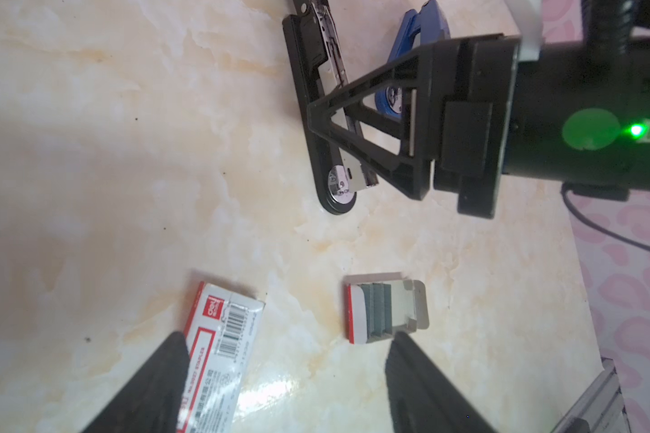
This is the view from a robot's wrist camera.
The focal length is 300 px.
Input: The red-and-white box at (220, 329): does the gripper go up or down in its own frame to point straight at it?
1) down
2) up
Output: 1
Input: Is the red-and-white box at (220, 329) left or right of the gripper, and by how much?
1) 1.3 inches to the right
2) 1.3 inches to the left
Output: 2
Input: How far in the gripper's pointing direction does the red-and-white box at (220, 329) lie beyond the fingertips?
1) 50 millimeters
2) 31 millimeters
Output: 1
